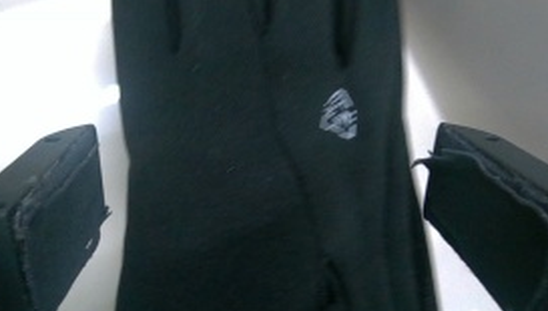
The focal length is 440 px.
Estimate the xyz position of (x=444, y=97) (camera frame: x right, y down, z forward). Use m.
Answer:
(0.064, -0.022, 0.170)

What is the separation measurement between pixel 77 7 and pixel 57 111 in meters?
0.041

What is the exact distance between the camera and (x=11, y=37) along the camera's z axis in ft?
0.466

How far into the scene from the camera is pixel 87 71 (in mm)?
146

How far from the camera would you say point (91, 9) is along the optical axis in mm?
152

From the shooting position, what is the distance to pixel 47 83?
0.464 feet

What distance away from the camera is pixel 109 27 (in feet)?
0.500

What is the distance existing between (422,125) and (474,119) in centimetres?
2.0

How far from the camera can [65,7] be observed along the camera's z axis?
0.150m

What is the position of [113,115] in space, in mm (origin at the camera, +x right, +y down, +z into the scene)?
(-55, -14, 144)

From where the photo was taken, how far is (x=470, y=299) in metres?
0.150

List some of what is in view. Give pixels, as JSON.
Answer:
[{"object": "black fabric glove", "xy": [261, 167]}]

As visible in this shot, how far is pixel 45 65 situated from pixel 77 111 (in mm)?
20

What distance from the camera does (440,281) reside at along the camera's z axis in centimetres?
14.8
